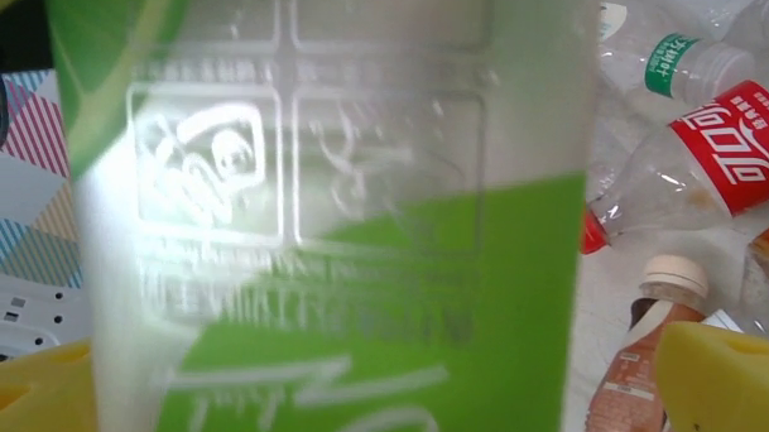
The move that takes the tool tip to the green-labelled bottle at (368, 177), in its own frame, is 0 inches to the left, 2 inches up and 1 inch back.
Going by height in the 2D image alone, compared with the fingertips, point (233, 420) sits lower.
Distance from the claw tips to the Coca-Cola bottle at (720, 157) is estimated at 9 inches.
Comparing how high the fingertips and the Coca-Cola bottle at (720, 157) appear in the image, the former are lower.
